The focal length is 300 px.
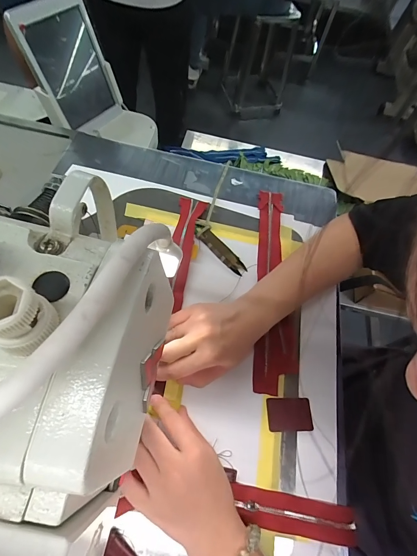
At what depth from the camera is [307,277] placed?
1.233 ft

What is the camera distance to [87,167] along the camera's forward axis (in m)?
0.49

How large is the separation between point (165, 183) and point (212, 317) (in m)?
0.26

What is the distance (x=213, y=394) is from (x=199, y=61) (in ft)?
8.06

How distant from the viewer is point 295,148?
7.490 feet

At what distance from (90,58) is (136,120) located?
15.0 centimetres

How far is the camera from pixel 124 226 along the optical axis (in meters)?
0.44

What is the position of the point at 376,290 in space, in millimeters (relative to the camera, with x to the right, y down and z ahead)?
(376, 28, 682)

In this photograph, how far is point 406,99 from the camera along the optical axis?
192.9 cm

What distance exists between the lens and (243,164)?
2.831 feet

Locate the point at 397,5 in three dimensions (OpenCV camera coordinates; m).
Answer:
(1.065, -1.536, 1.711)

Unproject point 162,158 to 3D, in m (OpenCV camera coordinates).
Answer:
(-0.078, -0.204, 0.517)

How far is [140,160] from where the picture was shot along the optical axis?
514 millimetres

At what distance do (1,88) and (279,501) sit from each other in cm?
103.7

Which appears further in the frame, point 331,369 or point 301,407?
point 331,369

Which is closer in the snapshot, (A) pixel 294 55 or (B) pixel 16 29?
(B) pixel 16 29

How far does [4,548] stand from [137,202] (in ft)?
1.39

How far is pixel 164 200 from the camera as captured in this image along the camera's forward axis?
1.539 feet

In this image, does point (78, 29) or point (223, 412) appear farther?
point (78, 29)

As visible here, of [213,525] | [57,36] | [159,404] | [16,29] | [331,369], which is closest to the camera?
[213,525]

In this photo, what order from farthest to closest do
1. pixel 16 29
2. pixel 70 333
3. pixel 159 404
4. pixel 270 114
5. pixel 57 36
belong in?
pixel 270 114 > pixel 57 36 > pixel 16 29 > pixel 159 404 > pixel 70 333

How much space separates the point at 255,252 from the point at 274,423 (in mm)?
227

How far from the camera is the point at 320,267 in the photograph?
376mm
